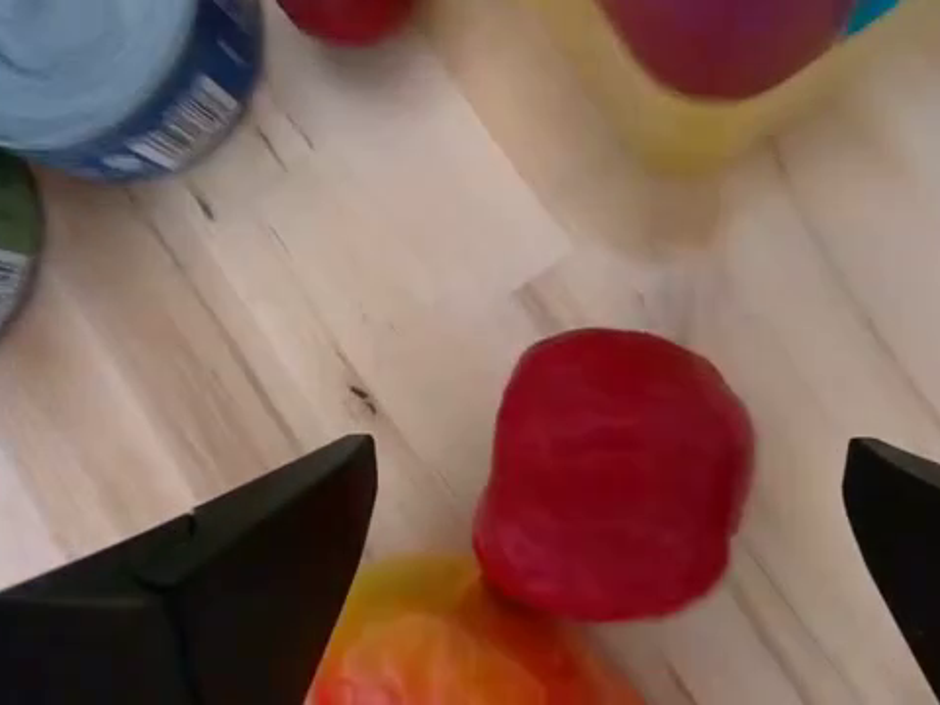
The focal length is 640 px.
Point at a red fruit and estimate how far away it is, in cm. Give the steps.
Pixel: (610, 516)
Endpoints: (587, 619), (648, 336)
Apparent size = √((648 − 587)² + (619 − 336)²) = 289 px
True size ≈ 5.8 cm
Distance = focal length × true size ÷ apparent size = 640 × 5.8 ÷ 289 = 12.8 cm
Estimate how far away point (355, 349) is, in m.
0.186
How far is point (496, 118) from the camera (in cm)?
18.5
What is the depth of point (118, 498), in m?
0.191
